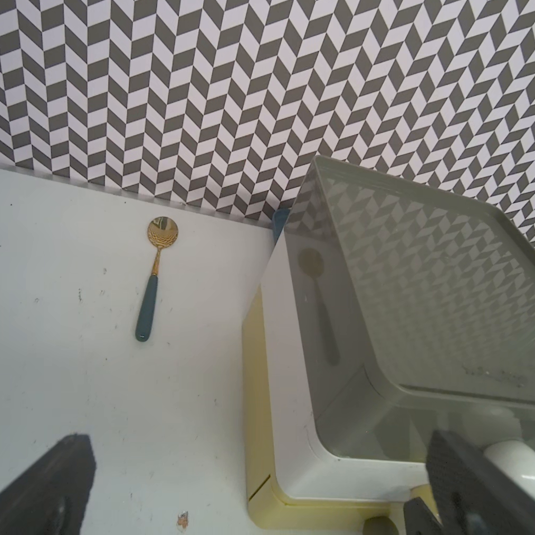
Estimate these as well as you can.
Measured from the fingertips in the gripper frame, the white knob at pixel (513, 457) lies 5.7 in right, 3.8 in down and 2.3 in forward.
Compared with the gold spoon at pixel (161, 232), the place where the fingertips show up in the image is lower.
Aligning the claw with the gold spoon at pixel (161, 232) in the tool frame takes 4.4 in left and 4.9 in down.
